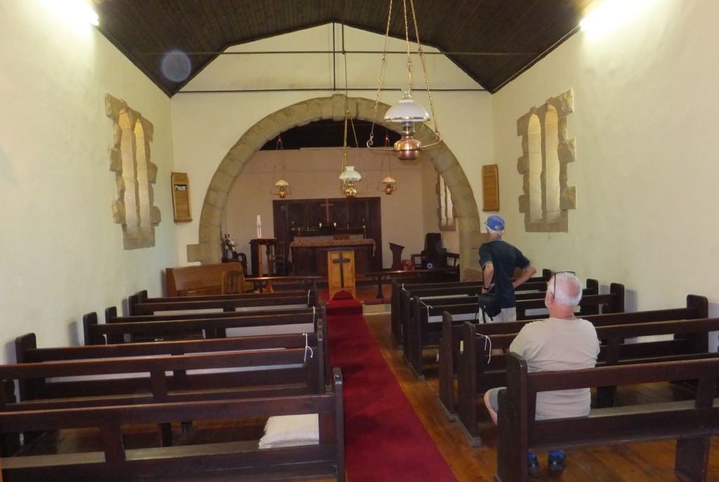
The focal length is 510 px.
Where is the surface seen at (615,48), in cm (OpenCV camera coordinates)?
(256, -193, 513)

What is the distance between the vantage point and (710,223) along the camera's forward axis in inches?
156

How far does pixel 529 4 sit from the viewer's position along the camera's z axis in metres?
5.85

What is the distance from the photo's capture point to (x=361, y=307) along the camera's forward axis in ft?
27.8

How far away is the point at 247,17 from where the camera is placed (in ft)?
23.5

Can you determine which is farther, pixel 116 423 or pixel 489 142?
pixel 489 142

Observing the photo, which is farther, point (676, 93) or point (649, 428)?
point (676, 93)

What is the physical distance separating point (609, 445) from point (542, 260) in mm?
4731

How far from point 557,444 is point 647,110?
11.5 ft

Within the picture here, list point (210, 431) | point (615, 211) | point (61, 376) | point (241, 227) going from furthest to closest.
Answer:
point (241, 227) > point (615, 211) > point (210, 431) > point (61, 376)

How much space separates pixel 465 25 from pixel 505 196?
106 inches

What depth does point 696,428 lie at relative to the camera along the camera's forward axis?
8.30ft

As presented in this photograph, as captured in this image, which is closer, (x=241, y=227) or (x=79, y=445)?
(x=79, y=445)

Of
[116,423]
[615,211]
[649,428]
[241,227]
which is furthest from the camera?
[241,227]

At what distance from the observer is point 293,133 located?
45.0ft

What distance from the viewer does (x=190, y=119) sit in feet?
26.4

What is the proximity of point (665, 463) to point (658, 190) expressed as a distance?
2.50 metres

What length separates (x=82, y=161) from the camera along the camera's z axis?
189 inches

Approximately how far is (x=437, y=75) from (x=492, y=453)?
6.64 m

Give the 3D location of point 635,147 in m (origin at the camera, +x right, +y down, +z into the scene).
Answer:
(2.62, -0.89, 4.85)

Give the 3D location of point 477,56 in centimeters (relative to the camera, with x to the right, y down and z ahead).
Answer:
(179, -280, 777)

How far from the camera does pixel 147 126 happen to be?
6.76 meters

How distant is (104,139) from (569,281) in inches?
189
